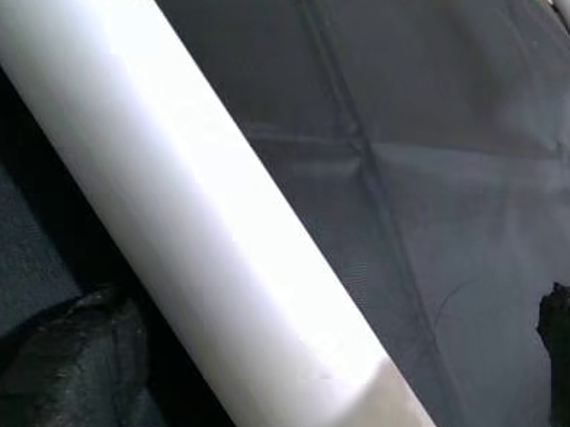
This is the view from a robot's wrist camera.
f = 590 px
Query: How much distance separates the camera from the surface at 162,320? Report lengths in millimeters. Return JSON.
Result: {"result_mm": 112}
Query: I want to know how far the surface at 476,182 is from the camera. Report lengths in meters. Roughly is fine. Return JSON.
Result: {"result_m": 0.24}
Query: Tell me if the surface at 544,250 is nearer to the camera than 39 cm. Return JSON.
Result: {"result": true}
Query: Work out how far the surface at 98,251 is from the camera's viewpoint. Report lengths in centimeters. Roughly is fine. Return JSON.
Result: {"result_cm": 11}
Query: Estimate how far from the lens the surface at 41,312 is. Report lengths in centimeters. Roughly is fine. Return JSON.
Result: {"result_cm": 10}
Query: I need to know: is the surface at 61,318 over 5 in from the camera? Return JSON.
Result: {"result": false}
